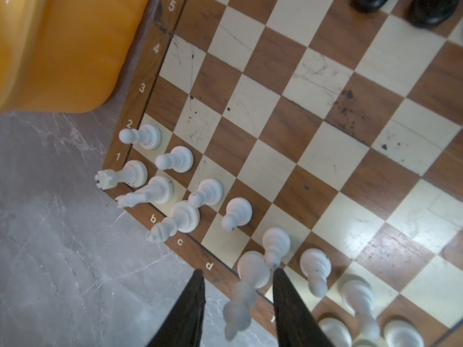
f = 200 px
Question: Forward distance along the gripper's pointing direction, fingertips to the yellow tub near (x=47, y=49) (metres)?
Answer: 0.057 metres

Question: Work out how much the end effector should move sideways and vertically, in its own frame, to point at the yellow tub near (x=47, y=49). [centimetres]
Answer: Left by 9.8 centimetres, then up by 9.4 centimetres

